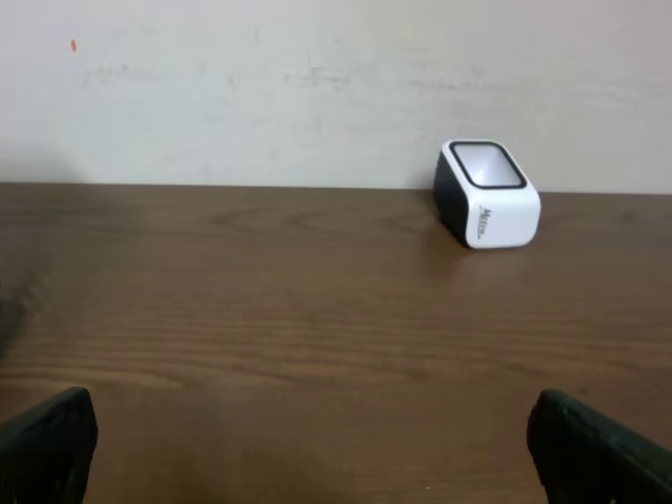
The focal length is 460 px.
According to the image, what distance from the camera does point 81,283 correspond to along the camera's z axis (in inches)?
15.90

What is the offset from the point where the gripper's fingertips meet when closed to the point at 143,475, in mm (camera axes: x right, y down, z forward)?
(-106, 96, 162)

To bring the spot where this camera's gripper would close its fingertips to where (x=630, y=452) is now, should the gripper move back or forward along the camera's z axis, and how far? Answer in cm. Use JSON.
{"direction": "back", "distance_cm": 2.6}

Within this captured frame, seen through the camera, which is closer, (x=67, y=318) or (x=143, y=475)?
(x=143, y=475)

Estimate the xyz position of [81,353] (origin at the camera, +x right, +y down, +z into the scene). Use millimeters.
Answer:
(-191, 76, 330)

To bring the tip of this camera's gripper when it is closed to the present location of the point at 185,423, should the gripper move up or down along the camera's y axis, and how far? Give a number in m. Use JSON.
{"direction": "down", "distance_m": 0.077}

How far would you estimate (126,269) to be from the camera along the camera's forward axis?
1.401 feet

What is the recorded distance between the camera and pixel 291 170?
2.016 ft

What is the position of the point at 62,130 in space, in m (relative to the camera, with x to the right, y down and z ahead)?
(-0.346, -0.153, 0.554)

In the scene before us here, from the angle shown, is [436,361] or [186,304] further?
[186,304]

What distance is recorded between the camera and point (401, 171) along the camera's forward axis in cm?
63.6

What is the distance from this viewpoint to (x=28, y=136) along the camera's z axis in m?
0.55

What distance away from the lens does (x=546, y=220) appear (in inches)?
23.61

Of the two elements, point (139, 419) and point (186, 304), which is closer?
point (139, 419)

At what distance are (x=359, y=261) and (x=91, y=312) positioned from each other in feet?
0.84

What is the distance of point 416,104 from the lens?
592 millimetres

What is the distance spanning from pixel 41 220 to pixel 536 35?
62.9 cm

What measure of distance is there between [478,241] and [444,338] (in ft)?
0.53

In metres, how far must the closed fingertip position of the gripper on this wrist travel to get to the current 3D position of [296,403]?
0.23

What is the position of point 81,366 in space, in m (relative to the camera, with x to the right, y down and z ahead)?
(-0.185, 0.083, 0.320)

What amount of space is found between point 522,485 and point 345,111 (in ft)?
1.50

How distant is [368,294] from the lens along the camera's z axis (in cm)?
42.7

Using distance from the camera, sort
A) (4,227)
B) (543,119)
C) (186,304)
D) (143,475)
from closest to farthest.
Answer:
1. (143,475)
2. (186,304)
3. (4,227)
4. (543,119)

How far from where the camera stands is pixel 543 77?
0.59 metres

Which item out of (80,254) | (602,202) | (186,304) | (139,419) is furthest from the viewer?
(602,202)

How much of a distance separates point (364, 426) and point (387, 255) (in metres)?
0.22

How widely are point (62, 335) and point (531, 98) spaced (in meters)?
0.60
